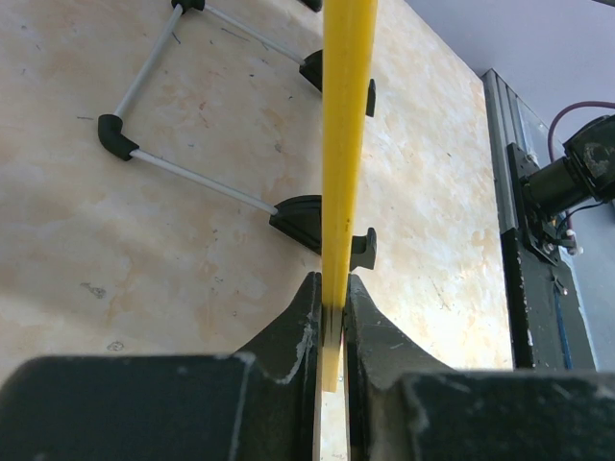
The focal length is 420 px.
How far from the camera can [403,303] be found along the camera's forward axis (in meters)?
0.29

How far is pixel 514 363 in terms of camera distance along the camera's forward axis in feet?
1.18

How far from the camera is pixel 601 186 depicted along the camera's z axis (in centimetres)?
44.2

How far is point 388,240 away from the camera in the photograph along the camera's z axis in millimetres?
318

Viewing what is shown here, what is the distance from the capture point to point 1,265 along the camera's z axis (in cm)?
16.5

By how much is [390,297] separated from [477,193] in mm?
229

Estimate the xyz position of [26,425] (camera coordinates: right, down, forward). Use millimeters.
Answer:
(-25, 17, 38)

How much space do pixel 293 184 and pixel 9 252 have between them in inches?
6.36

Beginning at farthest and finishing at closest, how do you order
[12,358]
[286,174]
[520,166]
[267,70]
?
1. [520,166]
2. [267,70]
3. [286,174]
4. [12,358]

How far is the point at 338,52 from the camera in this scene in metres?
0.06

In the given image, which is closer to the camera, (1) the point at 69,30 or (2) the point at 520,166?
(1) the point at 69,30

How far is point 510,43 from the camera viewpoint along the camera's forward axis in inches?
26.95

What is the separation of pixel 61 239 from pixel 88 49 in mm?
116

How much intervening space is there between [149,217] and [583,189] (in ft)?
1.58

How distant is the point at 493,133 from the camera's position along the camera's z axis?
593mm

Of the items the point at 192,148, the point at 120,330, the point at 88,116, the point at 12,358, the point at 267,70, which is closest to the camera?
the point at 12,358

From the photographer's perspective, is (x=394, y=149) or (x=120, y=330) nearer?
(x=120, y=330)

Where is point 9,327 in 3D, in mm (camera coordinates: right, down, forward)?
(-109, 35, 158)

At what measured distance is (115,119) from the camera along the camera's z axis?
216 millimetres

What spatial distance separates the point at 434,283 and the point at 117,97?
255 millimetres

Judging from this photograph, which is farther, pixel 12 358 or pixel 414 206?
pixel 414 206

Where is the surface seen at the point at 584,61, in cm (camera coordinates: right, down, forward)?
(48.0, -29.2, 68.2)

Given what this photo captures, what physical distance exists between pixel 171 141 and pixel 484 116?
504mm
